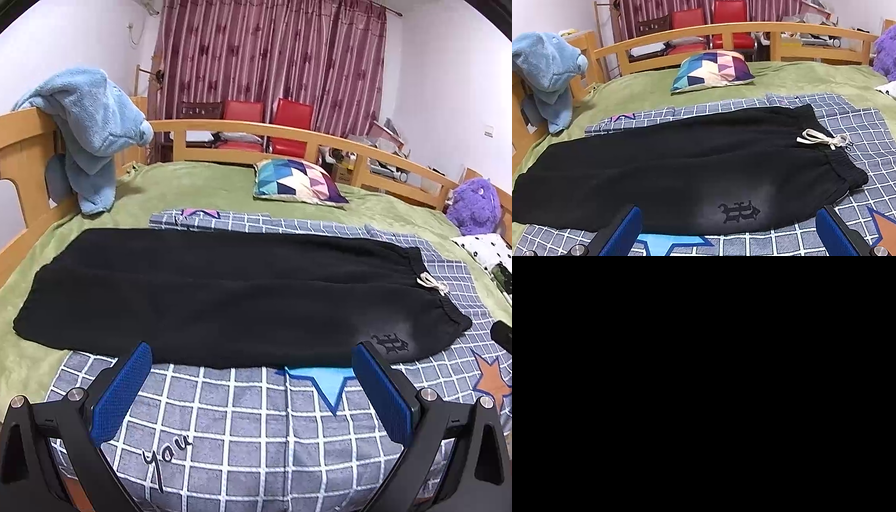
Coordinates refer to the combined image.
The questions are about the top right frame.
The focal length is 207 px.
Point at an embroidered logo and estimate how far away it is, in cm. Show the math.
Pixel: (738, 210)
Edge pixels: (723, 213), (758, 209)
Apparent size = sqrt((758 - 723)^2 + (213 - 209)^2) = 35 px
Real size: about 6.2 cm
Distance = focal length * real size / apparent size = 207 * 6.2 / 35 = 36.7 cm
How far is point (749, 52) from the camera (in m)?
1.763
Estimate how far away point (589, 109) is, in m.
0.849
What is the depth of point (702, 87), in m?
0.844
